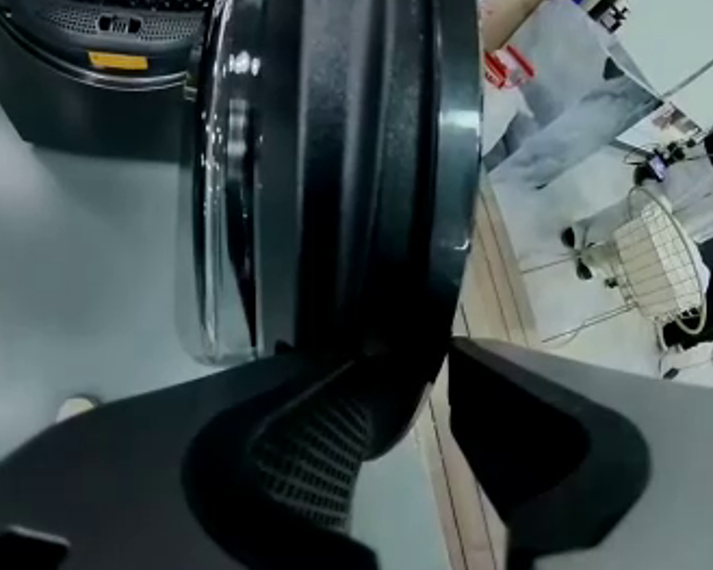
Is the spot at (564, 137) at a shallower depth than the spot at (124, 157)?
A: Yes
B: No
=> B
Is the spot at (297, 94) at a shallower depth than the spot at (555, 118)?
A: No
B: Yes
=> B
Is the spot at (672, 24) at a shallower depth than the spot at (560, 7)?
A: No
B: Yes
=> A
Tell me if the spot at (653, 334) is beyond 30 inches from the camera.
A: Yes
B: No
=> A
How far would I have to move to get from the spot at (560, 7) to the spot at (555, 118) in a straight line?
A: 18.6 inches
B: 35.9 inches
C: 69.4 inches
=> A
